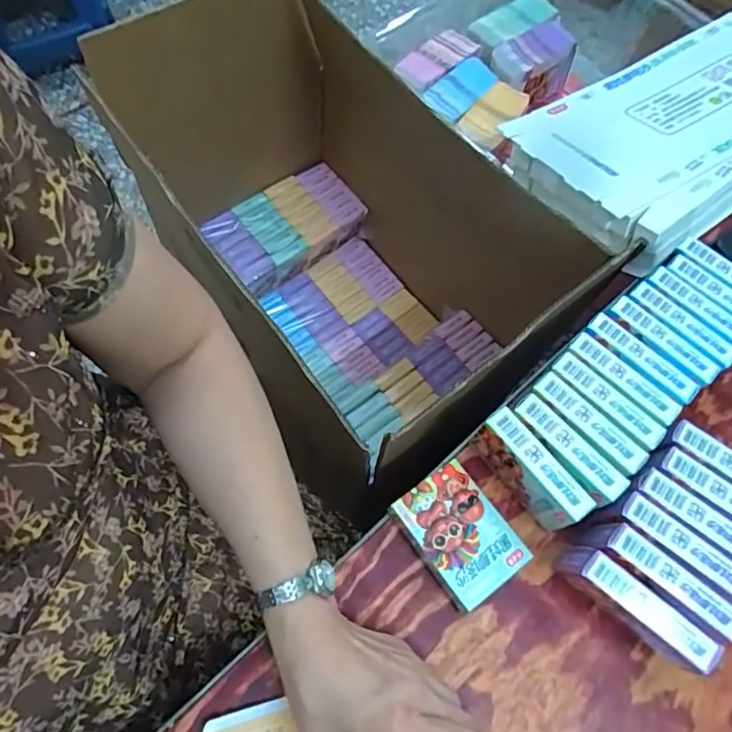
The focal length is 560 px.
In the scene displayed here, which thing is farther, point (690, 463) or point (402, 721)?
point (690, 463)

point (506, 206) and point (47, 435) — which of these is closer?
point (47, 435)

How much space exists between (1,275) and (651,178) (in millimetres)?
576

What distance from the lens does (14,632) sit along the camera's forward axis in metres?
0.242

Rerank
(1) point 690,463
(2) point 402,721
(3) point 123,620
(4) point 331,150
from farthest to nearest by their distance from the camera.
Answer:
(4) point 331,150 > (1) point 690,463 > (3) point 123,620 > (2) point 402,721

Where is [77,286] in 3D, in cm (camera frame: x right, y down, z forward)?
(-13.7, -3.8, 25.8)

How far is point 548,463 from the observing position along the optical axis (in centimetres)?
41.9

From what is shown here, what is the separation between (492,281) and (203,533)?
1.759ft

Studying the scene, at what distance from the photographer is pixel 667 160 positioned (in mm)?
581

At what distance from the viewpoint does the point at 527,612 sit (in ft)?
1.450

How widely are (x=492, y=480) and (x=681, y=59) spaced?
0.571 m

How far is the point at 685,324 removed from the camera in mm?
477

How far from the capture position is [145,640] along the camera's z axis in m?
0.422

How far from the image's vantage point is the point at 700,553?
0.405 metres

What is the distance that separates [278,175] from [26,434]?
0.830 m

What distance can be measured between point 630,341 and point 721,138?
0.957 ft

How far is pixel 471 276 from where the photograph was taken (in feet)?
2.768

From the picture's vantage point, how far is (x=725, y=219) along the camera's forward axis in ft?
1.946

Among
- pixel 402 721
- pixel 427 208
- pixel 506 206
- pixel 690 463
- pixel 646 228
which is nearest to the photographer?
pixel 402 721

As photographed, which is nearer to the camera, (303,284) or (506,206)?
(506,206)

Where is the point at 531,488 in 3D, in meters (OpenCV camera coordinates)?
(0.122, 0.091, 0.432)

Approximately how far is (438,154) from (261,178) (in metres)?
0.394

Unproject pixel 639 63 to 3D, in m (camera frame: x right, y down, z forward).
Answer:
(0.323, -0.360, 0.673)
